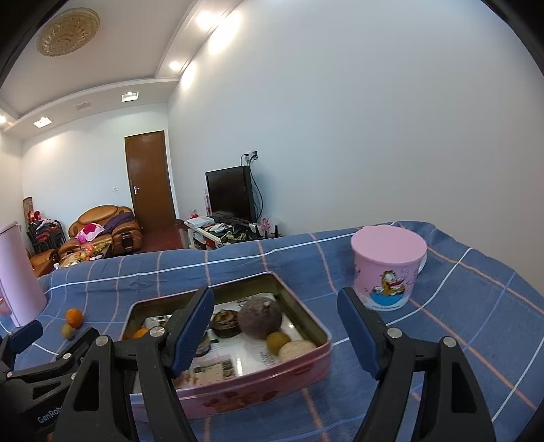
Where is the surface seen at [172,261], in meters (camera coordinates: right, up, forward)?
(-0.170, -0.046, 0.317)

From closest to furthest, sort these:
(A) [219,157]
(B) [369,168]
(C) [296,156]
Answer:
(B) [369,168]
(C) [296,156]
(A) [219,157]

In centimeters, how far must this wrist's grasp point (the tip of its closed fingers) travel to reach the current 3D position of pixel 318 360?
7.6

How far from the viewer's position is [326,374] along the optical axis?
6.20 inches

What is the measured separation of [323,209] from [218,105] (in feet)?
5.369

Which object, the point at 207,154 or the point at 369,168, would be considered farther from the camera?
the point at 207,154

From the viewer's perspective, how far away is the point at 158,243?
10.042 ft

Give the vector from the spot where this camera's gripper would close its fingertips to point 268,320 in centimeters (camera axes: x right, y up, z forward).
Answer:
(-0.7, -5.2, 7.4)

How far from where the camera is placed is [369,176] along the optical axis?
0.933 meters

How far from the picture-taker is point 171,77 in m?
2.525

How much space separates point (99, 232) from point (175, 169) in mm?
1894

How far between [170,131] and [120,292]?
4297 mm

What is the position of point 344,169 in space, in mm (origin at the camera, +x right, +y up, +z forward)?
(377, 345, 1034)

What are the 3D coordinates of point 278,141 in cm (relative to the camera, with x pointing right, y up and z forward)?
(3.1, 64.9, 135.9)

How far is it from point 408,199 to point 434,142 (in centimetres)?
29.3

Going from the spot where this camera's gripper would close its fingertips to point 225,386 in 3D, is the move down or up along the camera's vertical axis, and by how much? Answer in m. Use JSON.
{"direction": "down", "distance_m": 0.075}

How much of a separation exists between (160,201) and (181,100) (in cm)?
209.8

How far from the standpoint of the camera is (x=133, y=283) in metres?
0.290

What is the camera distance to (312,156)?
46.26 inches

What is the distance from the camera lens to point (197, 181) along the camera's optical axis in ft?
9.021

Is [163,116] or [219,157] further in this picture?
[163,116]

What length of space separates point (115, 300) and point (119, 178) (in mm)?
4213

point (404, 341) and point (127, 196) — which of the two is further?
point (127, 196)

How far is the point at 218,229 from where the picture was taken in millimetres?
1824

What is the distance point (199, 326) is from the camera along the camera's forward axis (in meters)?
0.087

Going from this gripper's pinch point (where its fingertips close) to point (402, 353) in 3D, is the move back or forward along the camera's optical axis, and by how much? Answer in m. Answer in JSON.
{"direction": "back", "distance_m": 0.072}

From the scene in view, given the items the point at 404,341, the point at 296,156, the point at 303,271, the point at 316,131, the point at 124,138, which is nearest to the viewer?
the point at 404,341
